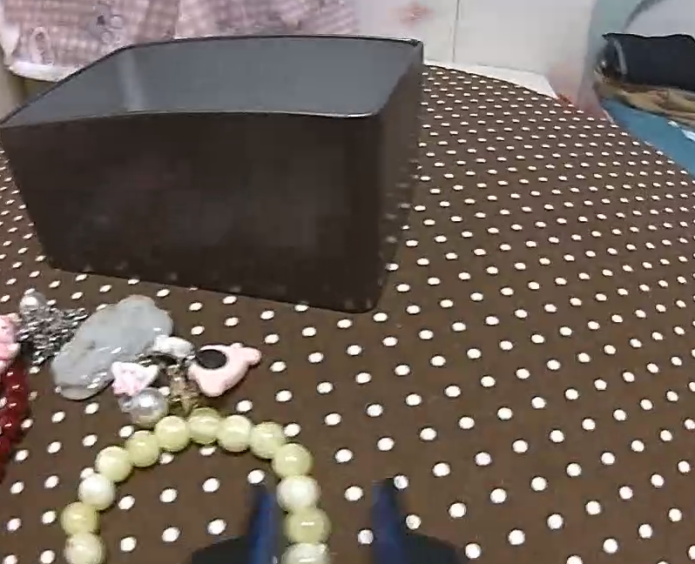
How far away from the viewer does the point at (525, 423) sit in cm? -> 15
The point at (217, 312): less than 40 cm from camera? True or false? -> true
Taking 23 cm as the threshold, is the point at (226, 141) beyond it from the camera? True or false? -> false
